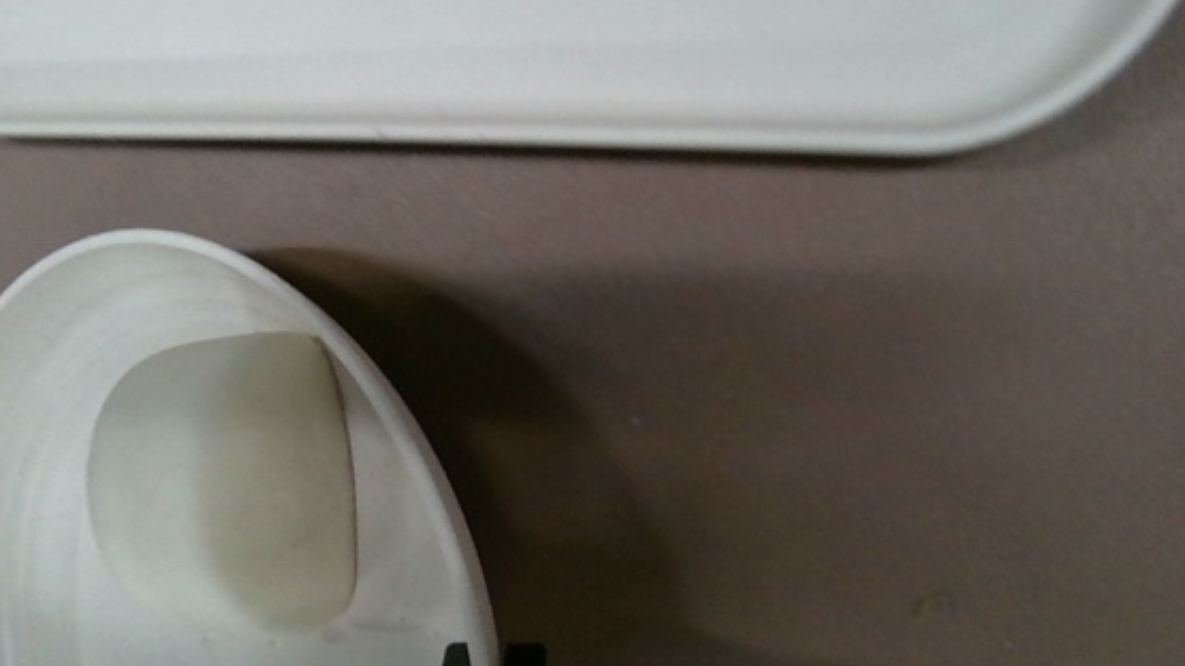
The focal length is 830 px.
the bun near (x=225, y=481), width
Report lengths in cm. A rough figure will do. Approx. 6 cm.
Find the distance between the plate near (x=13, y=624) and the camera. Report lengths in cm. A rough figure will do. Approx. 22 cm.
